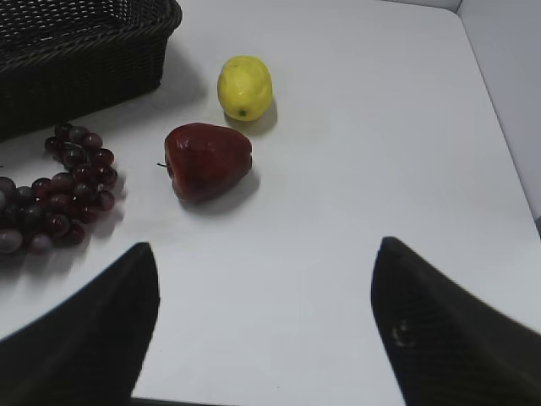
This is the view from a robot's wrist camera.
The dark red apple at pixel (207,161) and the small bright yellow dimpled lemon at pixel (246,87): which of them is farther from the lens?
small bright yellow dimpled lemon

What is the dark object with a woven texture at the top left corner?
A black basket

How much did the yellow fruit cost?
The photo doesn't show any price, so I can't tell what it cost.

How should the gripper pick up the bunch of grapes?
Close the fingers gently around the middle of the bunch so that no grapes get squashed or pulled off.

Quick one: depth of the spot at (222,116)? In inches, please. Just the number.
18.8

